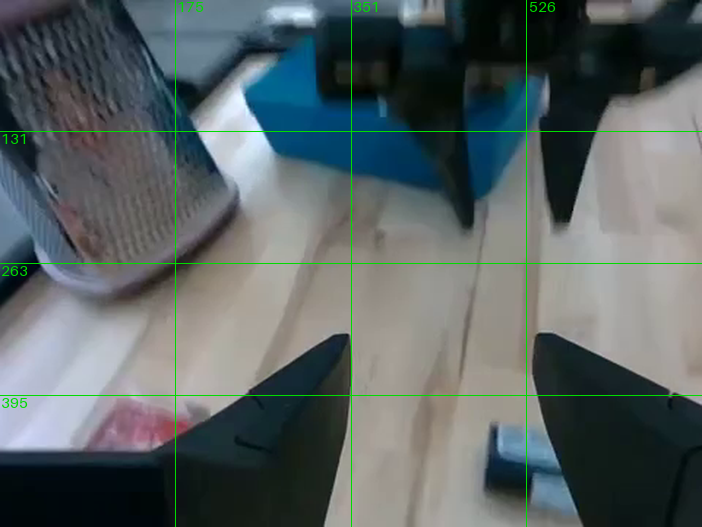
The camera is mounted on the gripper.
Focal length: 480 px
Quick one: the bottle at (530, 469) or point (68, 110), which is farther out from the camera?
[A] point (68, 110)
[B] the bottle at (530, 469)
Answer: A
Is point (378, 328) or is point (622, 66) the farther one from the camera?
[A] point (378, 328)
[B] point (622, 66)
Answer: A
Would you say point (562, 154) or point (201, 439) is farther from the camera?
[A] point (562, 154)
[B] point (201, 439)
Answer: A
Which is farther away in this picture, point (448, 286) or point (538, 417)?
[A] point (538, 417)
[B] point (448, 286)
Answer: B
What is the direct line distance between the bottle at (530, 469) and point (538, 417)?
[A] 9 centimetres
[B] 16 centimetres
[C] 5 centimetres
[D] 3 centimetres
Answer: C
